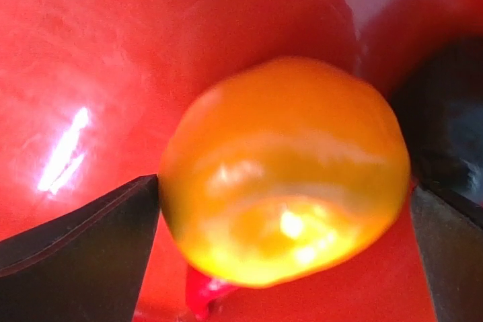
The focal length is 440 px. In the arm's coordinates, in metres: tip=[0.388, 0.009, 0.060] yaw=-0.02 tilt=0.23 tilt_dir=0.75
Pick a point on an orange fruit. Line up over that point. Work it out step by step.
Orange fruit: at (284, 156)
Going straight down, the gripper lands at: (282, 184)
Offset right in the picture ~ -0.002 m
Offset up in the picture ~ 0.028 m
Picture right, in the arm's axes = (cos(yaw), sin(yaw)) = (cos(-0.02), sin(-0.02)) = (1.000, -0.020)
Picture up, in the arm's axes = (-sin(yaw), cos(yaw)) = (0.020, 1.000)
Move = offset right * picture right + offset up * picture up = -0.002 * (1.000, -0.020) + 0.028 * (0.020, 1.000) = (-0.001, 0.028) m
Goal = tip + move = (0.388, 0.009) + (-0.001, 0.028) = (0.387, 0.037) m
Distance to move = sqrt((-0.001)**2 + 0.028**2) = 0.028 m
Lined up before moving (within 0.02 m)? 0.028 >= 0.02, so no
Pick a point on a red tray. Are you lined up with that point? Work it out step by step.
Red tray: at (11, 46)
Going straight down, the gripper lands at: (282, 184)
Offset right in the picture ~ -0.085 m
Offset up in the picture ~ 0.040 m
Picture right, in the arm's axes = (cos(yaw), sin(yaw)) = (cos(-0.02), sin(-0.02)) = (1.000, -0.020)
Picture up, in the arm's axes = (-sin(yaw), cos(yaw)) = (0.020, 1.000)
Move = offset right * picture right + offset up * picture up = -0.085 * (1.000, -0.020) + 0.040 * (0.020, 1.000) = (-0.084, 0.042) m
Goal = tip + move = (0.388, 0.009) + (-0.084, 0.042) = (0.304, 0.051) m
Distance to move = sqrt((-0.084)**2 + 0.042**2) = 0.094 m
Lined up (within 0.02 m)? 0.094 >= 0.02, so no
